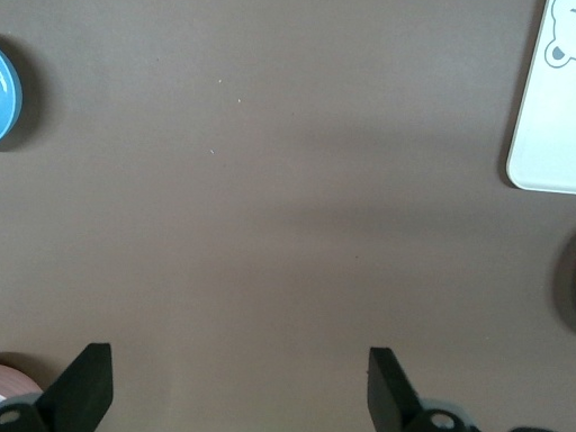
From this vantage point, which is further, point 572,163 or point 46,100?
point 572,163

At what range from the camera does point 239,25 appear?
19.68 inches

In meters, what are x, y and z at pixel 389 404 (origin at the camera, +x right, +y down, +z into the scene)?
(0.029, 0.053, 0.125)

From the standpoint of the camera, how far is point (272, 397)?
64.7 cm

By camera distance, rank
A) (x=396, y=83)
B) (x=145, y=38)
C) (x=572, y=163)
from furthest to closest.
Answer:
(x=572, y=163), (x=396, y=83), (x=145, y=38)

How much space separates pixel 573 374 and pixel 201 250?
596 millimetres

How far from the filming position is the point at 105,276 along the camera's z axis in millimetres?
569

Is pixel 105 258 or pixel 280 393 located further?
pixel 280 393

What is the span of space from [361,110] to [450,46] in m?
0.131

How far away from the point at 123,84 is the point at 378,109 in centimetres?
31.1

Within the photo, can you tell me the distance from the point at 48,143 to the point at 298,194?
31.5 cm

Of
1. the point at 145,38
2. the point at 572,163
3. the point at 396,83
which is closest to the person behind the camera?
the point at 145,38

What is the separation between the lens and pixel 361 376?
25.65 inches

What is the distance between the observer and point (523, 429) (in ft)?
0.340

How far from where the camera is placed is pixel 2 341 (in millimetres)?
581

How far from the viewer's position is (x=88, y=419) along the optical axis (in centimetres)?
13.0

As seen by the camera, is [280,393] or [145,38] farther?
[280,393]

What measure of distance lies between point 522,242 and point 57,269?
2.069 ft

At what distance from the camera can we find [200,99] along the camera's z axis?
0.519m

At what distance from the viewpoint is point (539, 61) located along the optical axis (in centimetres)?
54.4

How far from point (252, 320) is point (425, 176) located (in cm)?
30.4

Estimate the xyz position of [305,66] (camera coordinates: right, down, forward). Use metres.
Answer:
(0.021, -0.179, 0.521)

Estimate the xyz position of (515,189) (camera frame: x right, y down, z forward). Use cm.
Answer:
(30.4, -3.6, 59.3)
